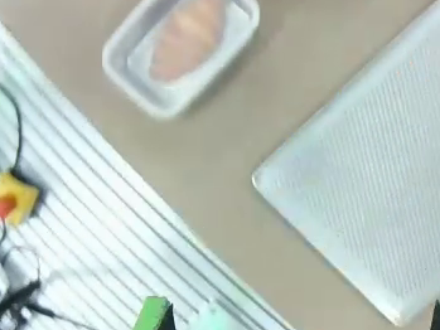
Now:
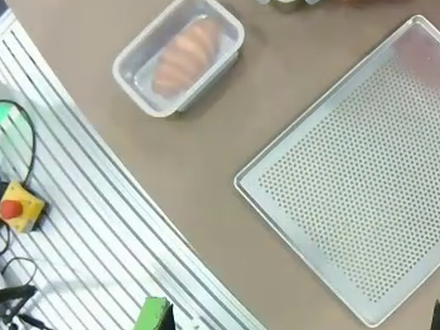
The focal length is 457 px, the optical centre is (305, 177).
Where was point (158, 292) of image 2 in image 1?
[170, 277]
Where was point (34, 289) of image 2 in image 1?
[39, 280]
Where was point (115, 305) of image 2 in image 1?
[126, 291]
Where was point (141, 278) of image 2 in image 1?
[152, 264]
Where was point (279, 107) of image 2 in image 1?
[300, 93]
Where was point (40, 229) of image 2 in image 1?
[38, 216]
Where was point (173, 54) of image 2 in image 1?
[173, 37]
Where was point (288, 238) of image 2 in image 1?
[312, 240]
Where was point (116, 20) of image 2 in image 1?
out of view
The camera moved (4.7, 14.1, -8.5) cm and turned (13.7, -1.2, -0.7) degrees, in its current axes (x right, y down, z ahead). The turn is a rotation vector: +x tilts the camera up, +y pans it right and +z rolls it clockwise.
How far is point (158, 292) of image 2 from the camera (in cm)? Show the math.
Match in image 1: (170, 277)
Lens distortion: too large to triangulate
Depth by eye ~ 80.2 cm
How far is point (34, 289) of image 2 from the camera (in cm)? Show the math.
Match in image 1: (39, 280)
Lens distortion: too large to triangulate
Depth by eye ~ 74.9 cm
